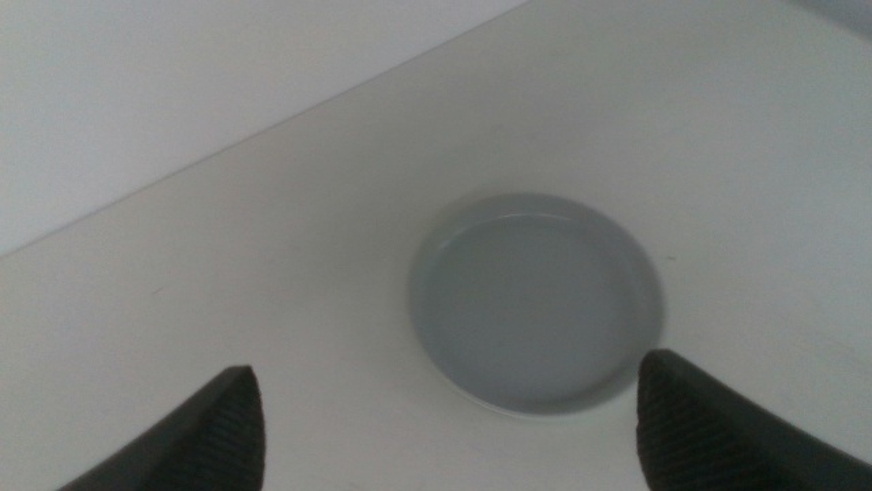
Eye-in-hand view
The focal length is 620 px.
the grey bowl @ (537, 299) horizontal offset from tool tip: right: 79 millimetres
the grey bowl depth (from camera): 500 millimetres
